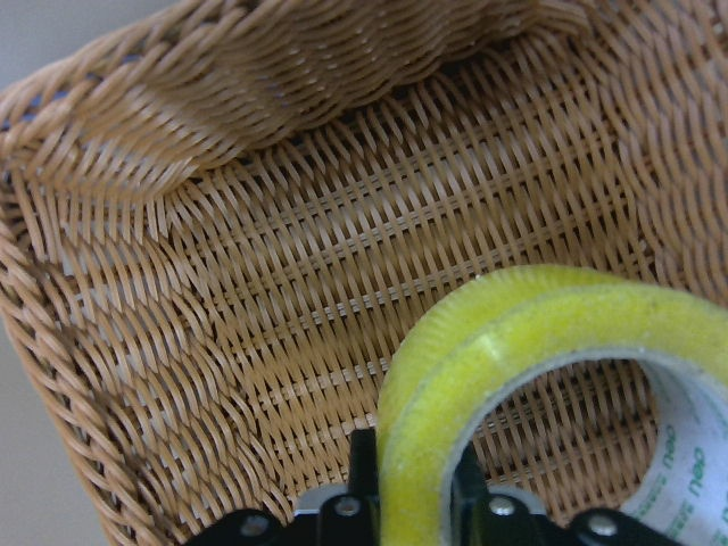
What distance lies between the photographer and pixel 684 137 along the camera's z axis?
177 mm

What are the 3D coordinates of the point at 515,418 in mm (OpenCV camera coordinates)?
(63, 60, 223)

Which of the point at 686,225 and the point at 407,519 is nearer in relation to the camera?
the point at 407,519

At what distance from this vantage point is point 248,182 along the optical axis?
8.28 inches

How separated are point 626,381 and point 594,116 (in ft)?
0.353

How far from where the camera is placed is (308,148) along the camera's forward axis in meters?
0.207

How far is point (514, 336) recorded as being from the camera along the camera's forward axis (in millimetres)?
130

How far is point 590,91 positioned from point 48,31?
0.219 meters

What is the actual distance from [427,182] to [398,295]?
46 millimetres

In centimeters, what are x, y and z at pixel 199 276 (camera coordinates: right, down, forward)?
(-6.8, 0.1, 21.5)

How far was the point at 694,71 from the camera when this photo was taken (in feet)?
0.542

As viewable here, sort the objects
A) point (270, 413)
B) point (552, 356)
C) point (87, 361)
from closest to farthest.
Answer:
point (552, 356) → point (87, 361) → point (270, 413)

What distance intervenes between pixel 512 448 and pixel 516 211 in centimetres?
10.0

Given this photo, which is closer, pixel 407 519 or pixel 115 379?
pixel 407 519

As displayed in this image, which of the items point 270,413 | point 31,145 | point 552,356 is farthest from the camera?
point 270,413

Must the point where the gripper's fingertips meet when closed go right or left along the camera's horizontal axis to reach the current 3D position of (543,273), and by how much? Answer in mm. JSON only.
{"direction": "right", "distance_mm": 40}

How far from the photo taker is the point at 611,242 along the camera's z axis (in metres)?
0.209

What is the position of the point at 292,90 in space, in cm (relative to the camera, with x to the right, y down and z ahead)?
(-2.6, -6.5, 18.5)

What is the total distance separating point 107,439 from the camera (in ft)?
0.583

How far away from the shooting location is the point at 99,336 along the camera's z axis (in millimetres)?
186

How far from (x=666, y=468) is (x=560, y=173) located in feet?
0.387

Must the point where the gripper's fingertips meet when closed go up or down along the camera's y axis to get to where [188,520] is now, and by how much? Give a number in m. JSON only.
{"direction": "down", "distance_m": 0.033}

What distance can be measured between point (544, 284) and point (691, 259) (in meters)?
0.081

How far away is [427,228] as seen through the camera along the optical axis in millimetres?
211

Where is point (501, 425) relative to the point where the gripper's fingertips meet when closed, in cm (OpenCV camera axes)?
(4.4, 0.6, 6.2)

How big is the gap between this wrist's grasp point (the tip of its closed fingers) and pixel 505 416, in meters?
0.077
